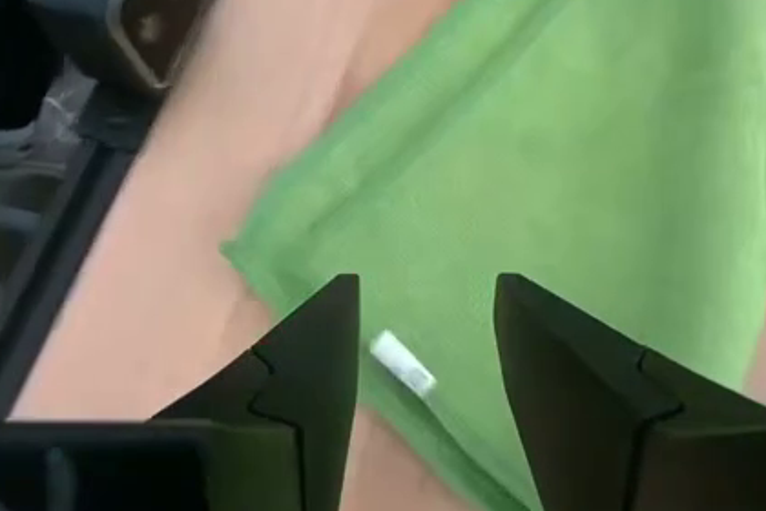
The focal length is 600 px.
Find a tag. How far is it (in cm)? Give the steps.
Location: (394, 356)
Edges: (375, 337), (429, 391)
Span in pixels = √((429 - 375)² + (391 - 337)²) = 76 px
Real span ≈ 2.3 cm
Distance from the camera = focal length · real span / span in pixels = 600 · 2.3 / 76 = 18.2 cm
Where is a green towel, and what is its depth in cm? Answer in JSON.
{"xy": [600, 143], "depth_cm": 21.3}
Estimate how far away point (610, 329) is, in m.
0.082
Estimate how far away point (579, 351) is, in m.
0.074
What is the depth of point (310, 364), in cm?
7.0
